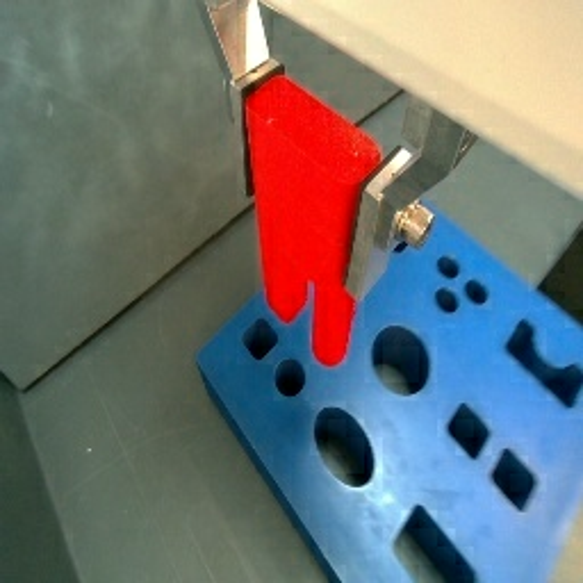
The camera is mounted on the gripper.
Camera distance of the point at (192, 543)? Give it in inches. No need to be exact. 10
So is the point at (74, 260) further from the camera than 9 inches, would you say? yep
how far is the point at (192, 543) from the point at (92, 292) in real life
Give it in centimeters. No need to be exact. 19
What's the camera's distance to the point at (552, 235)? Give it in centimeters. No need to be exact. 38
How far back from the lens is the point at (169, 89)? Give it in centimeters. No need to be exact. 34
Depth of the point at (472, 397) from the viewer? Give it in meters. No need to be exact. 0.25
